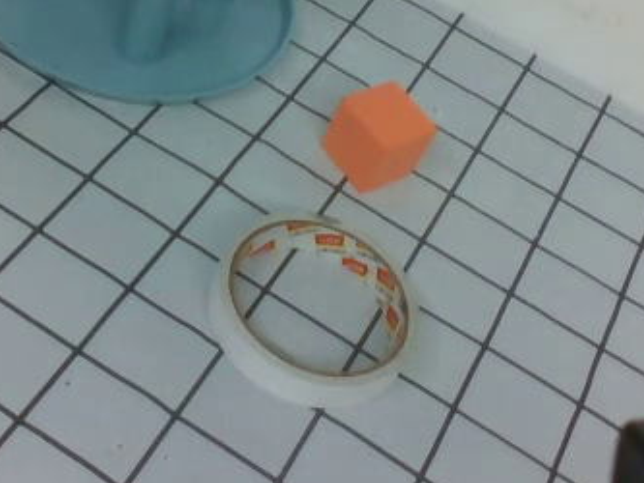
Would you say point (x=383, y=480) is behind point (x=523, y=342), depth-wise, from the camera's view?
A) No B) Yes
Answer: A
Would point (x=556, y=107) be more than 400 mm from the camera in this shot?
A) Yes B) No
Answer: A
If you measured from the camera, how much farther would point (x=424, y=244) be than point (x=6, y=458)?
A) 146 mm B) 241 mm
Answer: A
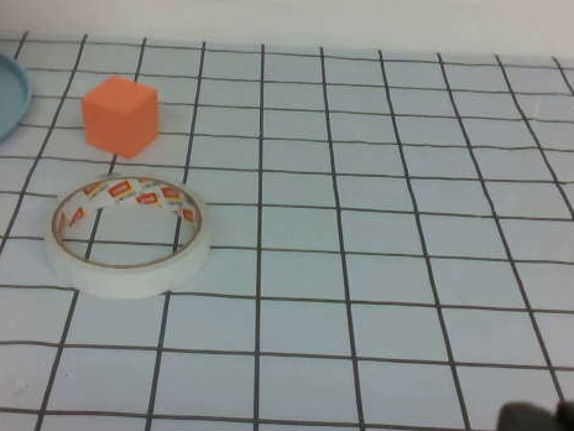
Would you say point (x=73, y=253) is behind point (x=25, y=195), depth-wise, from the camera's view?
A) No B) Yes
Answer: A
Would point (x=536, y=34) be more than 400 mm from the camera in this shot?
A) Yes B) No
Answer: A
